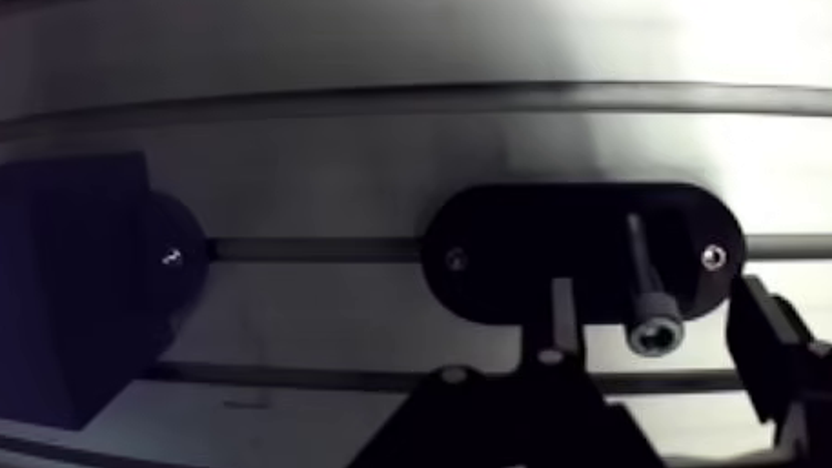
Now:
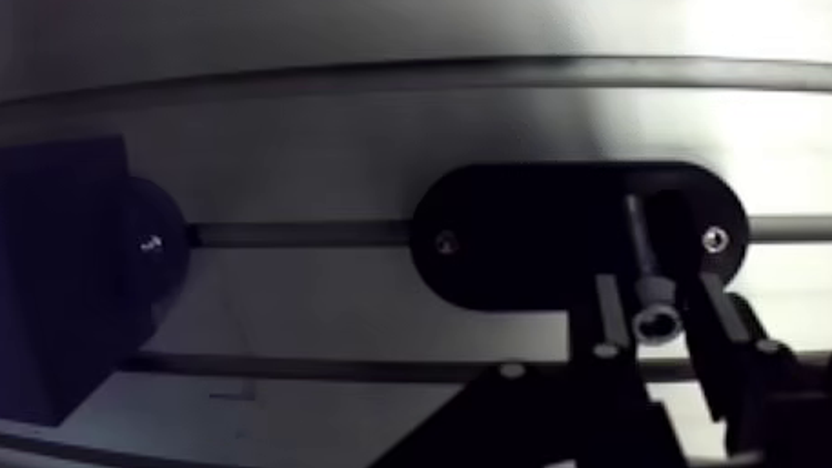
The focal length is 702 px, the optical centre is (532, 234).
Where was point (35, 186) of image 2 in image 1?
[61, 201]
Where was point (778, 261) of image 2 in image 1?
[774, 278]
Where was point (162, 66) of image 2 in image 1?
[183, 87]
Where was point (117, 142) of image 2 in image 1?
[138, 158]
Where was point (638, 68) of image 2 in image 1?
[639, 93]
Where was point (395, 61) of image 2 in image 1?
[408, 85]
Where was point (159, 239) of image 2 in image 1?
[179, 252]
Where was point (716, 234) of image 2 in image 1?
[714, 252]
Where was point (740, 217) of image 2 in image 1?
[736, 236]
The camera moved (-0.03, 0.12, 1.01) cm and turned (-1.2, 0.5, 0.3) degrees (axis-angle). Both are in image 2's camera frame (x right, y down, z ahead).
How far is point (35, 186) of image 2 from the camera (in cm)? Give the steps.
In image 1: (61, 201)
Lens distortion: too large to triangulate
Depth by eye ≈ 16.3 cm
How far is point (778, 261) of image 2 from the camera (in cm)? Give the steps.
In image 1: (774, 278)
Lens distortion: too large to triangulate
Depth by eye ≈ 22.2 cm
